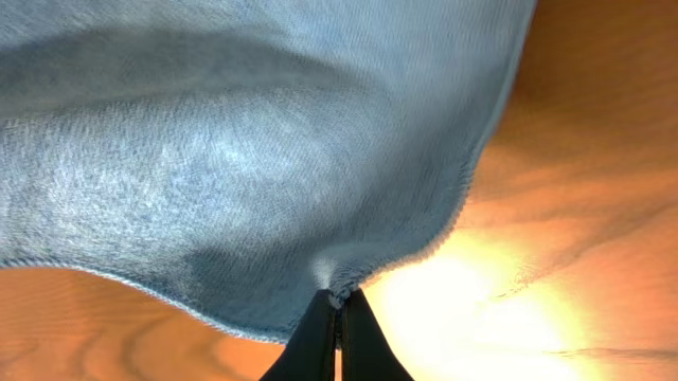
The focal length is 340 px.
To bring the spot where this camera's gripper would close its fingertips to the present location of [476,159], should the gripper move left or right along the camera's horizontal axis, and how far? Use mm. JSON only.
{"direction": "right", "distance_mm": 66}

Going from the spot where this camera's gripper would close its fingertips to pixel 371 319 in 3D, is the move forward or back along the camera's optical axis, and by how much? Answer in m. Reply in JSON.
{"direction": "back", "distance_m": 0.022}

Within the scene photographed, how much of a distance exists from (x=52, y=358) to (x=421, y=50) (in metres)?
0.477

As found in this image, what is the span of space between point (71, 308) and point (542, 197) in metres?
0.416

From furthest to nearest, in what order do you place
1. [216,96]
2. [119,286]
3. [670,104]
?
[119,286] → [216,96] → [670,104]

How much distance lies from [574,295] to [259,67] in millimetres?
188

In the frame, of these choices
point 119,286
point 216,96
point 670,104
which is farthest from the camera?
point 119,286

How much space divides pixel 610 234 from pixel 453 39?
109 mm

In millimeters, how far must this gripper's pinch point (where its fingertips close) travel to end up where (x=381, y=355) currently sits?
37

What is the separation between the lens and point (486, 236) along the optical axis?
166mm

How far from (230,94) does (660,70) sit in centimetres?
18.8

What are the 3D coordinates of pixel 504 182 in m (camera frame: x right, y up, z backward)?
(0.079, 0.003, -0.159)

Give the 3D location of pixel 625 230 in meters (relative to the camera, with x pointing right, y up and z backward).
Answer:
(0.122, -0.017, -0.143)

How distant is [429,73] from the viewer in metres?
0.161

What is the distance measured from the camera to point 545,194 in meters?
0.153

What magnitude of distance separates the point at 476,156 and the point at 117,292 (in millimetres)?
314

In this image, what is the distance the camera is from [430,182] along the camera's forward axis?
0.546 ft

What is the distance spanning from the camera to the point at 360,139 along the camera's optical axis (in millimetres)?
173

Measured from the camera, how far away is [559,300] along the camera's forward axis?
0.158 meters

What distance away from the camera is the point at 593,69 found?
139 mm

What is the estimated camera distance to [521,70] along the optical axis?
0.149m

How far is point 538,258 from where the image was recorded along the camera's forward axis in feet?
0.520

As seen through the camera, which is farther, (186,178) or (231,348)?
(231,348)

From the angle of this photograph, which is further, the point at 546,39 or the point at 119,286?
the point at 119,286

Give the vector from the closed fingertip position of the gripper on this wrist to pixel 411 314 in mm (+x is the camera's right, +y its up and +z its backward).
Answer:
(42, -35, -94)

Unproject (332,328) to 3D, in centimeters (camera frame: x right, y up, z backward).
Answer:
(-0.1, -3.0, -7.3)

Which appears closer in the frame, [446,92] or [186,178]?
[446,92]
